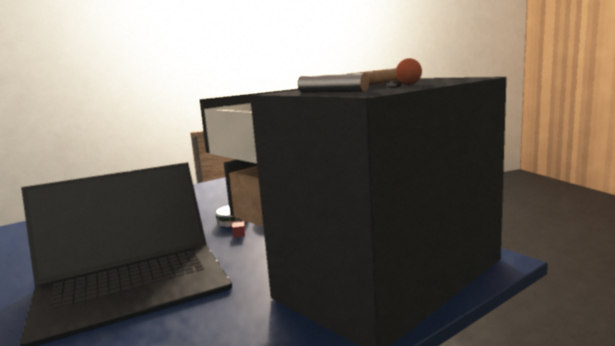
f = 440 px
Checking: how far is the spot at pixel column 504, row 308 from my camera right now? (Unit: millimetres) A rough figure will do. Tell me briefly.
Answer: The spot at pixel column 504, row 308 sits 2062 mm from the camera.
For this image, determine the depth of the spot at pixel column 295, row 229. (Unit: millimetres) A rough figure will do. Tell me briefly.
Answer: In camera coordinates, the spot at pixel column 295, row 229 has a depth of 690 mm.
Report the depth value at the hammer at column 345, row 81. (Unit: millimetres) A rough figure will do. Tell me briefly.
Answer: The hammer at column 345, row 81 sits 628 mm from the camera.
